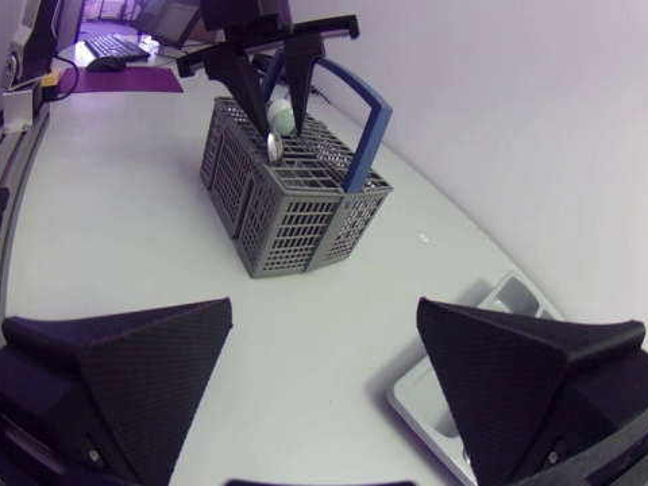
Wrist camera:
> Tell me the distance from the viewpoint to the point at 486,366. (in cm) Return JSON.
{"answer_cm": 6.2}
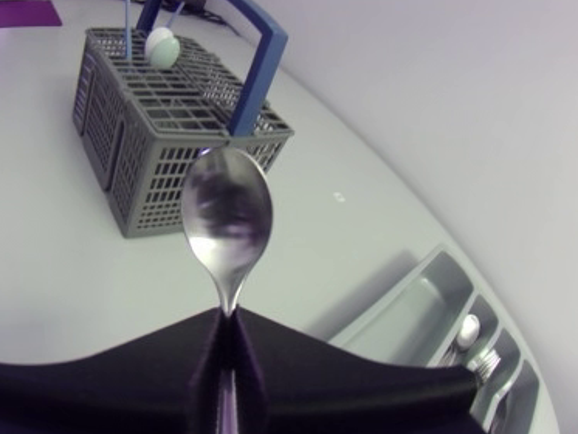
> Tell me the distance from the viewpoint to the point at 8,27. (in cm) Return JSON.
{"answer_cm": 45.5}
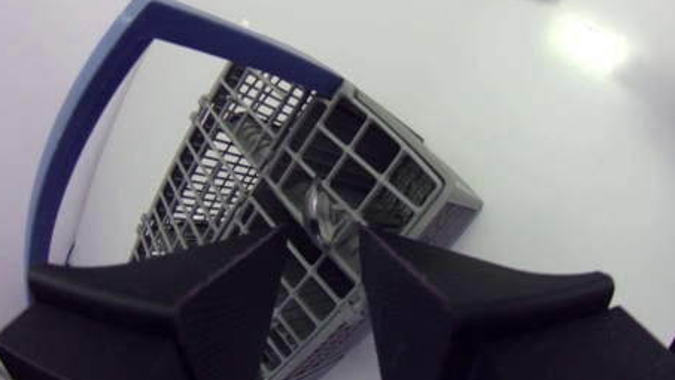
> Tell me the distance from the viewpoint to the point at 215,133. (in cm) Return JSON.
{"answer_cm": 18.1}
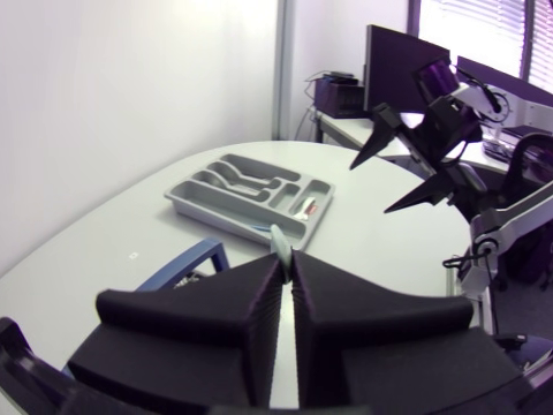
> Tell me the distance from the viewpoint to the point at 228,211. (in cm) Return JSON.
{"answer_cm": 63.5}
